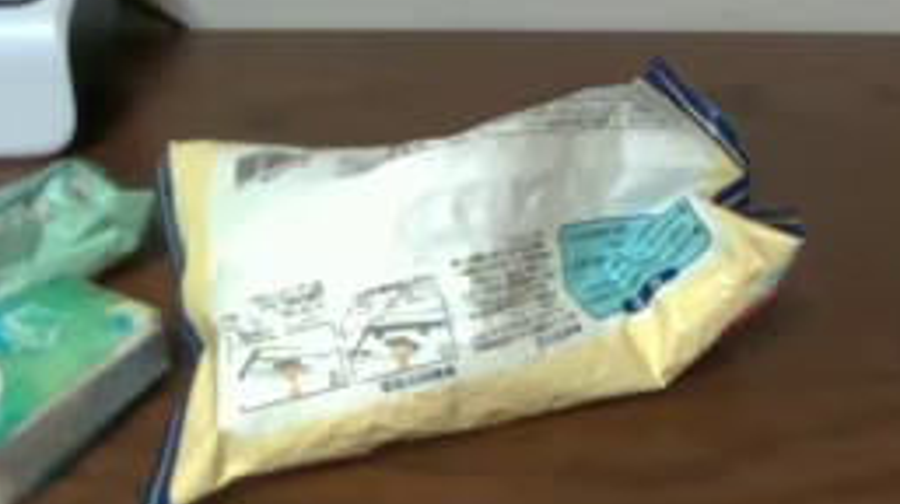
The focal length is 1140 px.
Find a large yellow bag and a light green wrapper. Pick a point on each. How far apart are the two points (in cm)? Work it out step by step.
Large yellow bag: at (478, 278), depth ≈ 33.2 cm
Light green wrapper: at (50, 225), depth ≈ 39.4 cm
Gap in the image plane ≈ 15.3 cm
Depth gap = 39.4 - 33.2 = 6.2 cm
Distance = sqrt(gap in the image plane^2 + depth gap^2) = sqrt(15.3^2 + 6.2^2) = 16.5 cm
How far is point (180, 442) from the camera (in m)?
0.32
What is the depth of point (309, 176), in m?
0.34
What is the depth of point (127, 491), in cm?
32.4
